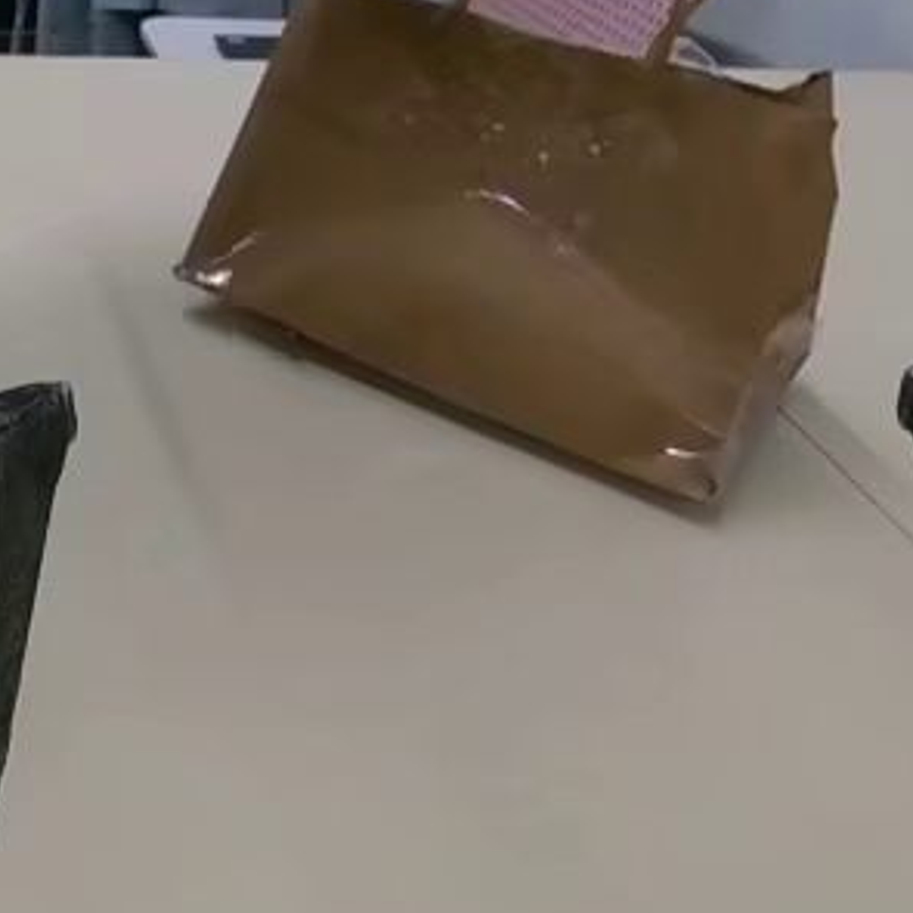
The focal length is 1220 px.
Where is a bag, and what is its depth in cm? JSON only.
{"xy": [536, 227], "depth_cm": 39.2}
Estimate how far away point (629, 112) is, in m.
0.377
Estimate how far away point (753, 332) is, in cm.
36.5
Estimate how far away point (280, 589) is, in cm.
32.3
